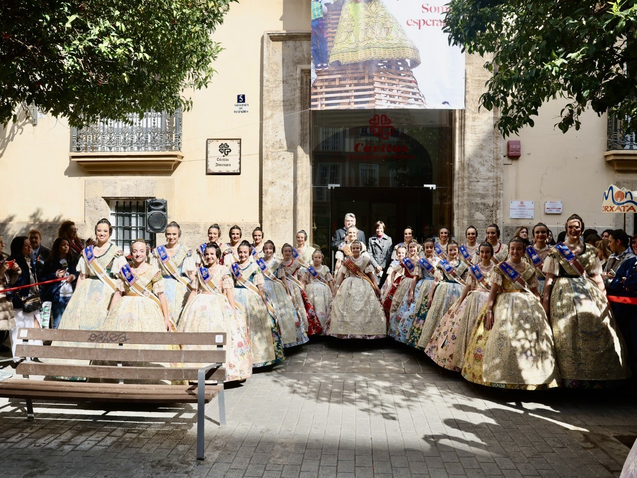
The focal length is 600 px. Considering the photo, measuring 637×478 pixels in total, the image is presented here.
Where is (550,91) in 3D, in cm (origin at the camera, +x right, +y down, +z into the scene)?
(267, -169, 690)

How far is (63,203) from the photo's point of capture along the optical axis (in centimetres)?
1527

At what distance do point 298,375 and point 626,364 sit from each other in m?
3.75

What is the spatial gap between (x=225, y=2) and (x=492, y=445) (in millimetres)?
7922

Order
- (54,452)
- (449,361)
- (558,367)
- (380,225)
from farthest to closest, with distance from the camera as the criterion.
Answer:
(380,225) > (449,361) > (558,367) > (54,452)

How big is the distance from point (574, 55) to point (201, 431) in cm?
473

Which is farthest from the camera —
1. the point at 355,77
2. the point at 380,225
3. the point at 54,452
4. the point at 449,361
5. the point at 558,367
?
the point at 355,77

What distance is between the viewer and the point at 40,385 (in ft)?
16.9

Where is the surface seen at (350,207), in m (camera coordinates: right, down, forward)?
(0.80, -0.79, 15.33)

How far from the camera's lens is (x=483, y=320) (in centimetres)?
671

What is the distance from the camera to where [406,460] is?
4.66 meters

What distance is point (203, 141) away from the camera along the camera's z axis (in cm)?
1491

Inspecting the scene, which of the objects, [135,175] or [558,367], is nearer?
[558,367]

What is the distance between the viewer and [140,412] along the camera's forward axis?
587cm

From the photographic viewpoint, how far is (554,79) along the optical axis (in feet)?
22.3

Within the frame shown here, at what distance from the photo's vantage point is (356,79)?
1388cm

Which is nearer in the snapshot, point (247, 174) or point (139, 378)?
point (139, 378)

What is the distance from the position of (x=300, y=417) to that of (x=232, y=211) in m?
9.57

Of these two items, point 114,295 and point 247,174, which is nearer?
point 114,295

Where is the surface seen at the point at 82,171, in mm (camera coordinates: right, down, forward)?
(-5931, -1693, 15229)

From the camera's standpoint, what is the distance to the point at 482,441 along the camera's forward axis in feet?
16.7

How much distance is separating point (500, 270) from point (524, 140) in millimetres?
8709

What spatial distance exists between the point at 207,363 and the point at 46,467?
1496 mm
